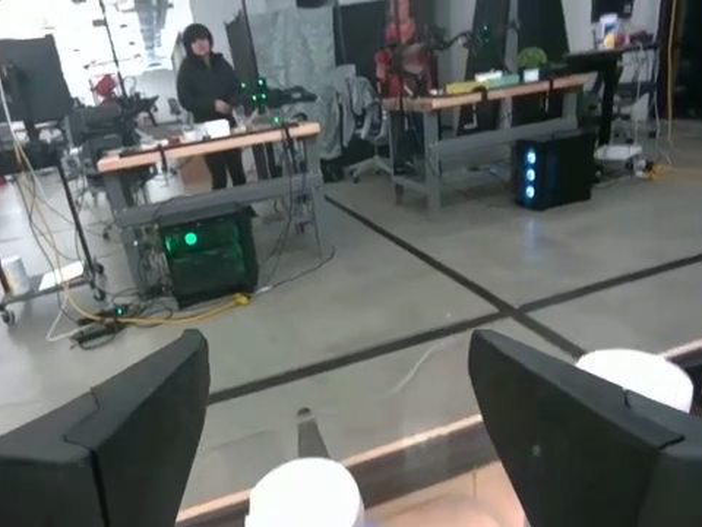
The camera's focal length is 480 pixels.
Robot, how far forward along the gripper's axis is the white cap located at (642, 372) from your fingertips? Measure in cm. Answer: Estimated 1.6 centimetres.
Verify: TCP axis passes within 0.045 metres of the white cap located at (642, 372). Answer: no
